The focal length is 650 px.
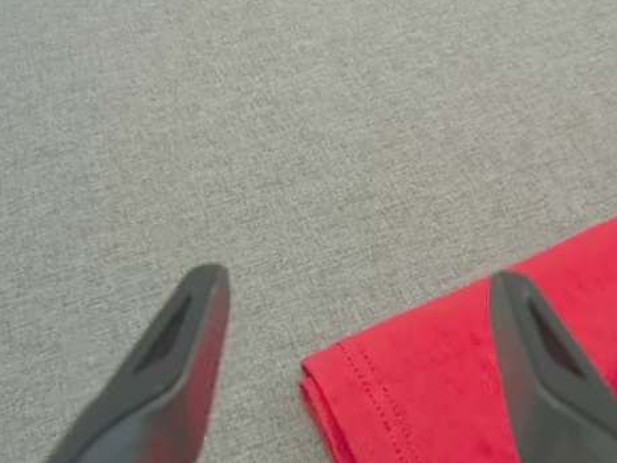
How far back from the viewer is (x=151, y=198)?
246 mm

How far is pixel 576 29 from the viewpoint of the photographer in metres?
0.29

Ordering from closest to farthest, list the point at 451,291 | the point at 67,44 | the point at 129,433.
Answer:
the point at 129,433 < the point at 451,291 < the point at 67,44

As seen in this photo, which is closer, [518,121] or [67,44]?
[518,121]

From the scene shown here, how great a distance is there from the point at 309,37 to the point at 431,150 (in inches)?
3.42

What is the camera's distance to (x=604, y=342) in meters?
0.19

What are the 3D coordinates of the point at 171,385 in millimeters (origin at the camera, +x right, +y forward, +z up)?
(-17, 82, -19)

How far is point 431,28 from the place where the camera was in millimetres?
298

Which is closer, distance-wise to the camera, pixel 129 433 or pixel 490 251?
pixel 129 433

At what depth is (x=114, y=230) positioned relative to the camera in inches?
9.41

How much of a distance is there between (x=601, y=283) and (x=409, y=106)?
0.351 feet

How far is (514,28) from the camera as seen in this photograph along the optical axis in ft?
0.97

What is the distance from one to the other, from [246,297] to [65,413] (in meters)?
0.07

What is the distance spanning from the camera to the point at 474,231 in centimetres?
23.1

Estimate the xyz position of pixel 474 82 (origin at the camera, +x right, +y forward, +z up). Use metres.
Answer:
(0.071, 0.274, 0.064)

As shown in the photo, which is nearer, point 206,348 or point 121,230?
point 206,348

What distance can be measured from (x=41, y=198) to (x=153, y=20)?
113 mm

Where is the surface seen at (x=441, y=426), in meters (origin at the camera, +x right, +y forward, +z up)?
(0.039, 0.185, -0.056)

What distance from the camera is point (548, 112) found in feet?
0.86

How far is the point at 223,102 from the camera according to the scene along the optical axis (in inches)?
10.81

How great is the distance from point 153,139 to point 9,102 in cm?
7.0

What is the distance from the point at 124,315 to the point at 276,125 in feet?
0.32

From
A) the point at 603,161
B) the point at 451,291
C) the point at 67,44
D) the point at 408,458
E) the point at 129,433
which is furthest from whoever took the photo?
the point at 67,44
